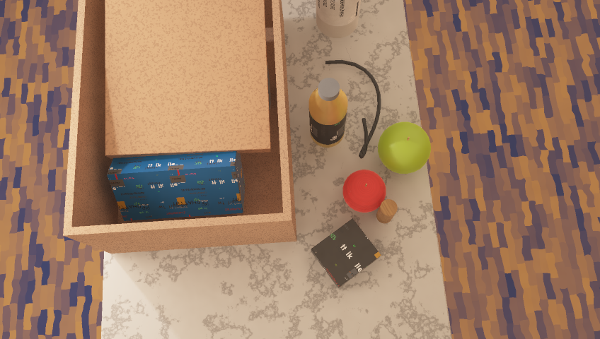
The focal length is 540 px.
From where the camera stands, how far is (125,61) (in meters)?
0.816

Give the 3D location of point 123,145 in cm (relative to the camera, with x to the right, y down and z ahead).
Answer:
(-25.9, -3.6, 79.8)

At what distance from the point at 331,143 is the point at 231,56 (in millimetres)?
212

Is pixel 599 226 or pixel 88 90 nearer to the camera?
pixel 88 90

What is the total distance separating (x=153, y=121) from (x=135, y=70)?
8.3 centimetres

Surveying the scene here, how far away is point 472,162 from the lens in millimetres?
1739

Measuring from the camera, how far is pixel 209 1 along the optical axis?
83.7 centimetres

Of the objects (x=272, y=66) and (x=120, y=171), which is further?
(x=272, y=66)

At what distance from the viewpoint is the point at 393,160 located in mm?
841

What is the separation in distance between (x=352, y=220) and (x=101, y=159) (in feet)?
1.306

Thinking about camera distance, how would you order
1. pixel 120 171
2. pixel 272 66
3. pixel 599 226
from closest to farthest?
pixel 120 171, pixel 272 66, pixel 599 226

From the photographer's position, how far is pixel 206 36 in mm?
828

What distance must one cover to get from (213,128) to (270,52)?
22.8cm

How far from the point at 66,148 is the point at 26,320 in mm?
550

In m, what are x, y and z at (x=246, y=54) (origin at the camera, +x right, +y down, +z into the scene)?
(-0.081, -0.175, 0.827)

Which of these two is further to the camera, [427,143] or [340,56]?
[340,56]

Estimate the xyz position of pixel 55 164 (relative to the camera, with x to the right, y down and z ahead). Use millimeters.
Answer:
(-801, -17, 1785)

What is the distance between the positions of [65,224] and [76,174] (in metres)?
0.069

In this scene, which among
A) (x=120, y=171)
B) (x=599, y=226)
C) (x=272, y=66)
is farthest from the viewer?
(x=599, y=226)

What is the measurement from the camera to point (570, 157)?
1732 millimetres

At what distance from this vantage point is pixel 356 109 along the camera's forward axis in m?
0.932

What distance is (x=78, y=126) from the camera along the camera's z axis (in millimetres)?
760

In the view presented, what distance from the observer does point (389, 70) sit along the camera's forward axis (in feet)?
3.120
